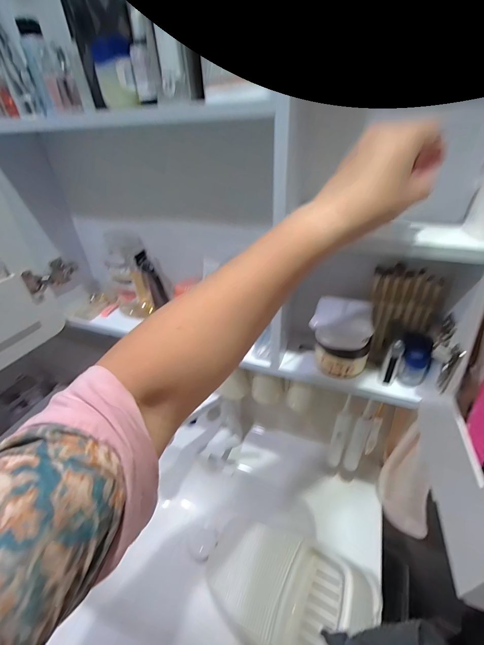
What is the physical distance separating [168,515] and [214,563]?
0.157 meters

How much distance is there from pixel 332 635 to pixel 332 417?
288mm

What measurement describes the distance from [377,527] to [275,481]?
0.217 metres

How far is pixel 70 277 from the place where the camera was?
1.895ft

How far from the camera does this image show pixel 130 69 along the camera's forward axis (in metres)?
0.312

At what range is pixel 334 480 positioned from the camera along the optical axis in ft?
2.084

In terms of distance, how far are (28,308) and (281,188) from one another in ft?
1.616

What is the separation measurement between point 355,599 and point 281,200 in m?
0.561

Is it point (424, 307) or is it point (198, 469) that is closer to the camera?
point (424, 307)

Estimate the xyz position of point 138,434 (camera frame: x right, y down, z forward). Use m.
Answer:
(-0.072, 0.078, 0.198)

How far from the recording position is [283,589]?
18.92 inches

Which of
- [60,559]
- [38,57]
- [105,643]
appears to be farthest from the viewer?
[105,643]

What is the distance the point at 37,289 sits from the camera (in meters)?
0.521

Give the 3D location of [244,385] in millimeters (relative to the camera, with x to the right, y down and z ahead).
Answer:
(6, 126, 566)

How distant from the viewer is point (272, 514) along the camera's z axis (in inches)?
24.51

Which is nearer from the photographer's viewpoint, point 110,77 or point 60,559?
point 60,559

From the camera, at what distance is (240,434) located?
731 mm

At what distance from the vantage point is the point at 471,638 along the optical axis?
2.130ft

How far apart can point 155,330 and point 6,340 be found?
0.448 meters

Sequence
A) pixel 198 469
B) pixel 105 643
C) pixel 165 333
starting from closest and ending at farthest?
pixel 165 333, pixel 105 643, pixel 198 469

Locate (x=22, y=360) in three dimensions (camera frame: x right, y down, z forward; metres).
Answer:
(-0.410, 0.071, 0.527)

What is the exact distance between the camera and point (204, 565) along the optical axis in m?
0.623

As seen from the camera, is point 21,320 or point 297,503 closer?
point 21,320
